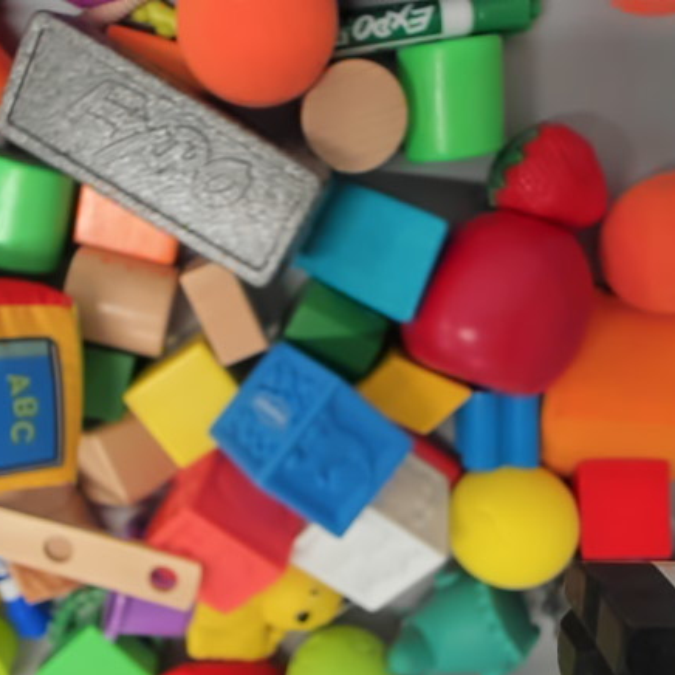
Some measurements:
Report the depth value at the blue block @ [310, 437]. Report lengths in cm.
30.9 cm
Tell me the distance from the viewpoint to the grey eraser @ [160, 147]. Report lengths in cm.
30.3 cm
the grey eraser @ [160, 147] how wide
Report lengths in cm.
4.9 cm
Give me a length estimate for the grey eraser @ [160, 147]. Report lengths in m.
0.128 m
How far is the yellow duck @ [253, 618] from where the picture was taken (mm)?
403 mm
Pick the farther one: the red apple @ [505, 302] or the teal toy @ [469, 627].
the teal toy
